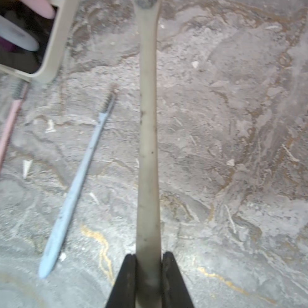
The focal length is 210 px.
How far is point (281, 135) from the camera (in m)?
0.17
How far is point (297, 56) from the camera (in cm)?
17.3
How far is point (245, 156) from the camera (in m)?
0.18
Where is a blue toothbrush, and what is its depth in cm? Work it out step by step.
Location: (76, 186)
Endpoints: (42, 278), (113, 89)
Size in pixels = √((113 - 42)² + (278 - 89)²) = 202 px
Actual size ≈ 19.3 cm
Distance from the camera = focal length · actual size / size in pixels = 210 · 19.3 / 202 = 20.1 cm
